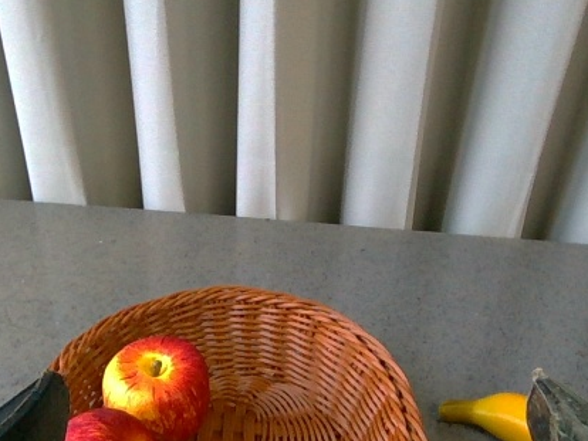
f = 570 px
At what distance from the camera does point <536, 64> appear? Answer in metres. 0.593 m
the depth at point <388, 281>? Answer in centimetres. 59.1 cm
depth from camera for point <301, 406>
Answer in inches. 15.8 in
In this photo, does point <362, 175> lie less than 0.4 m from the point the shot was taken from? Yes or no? no
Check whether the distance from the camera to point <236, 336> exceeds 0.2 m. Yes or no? yes
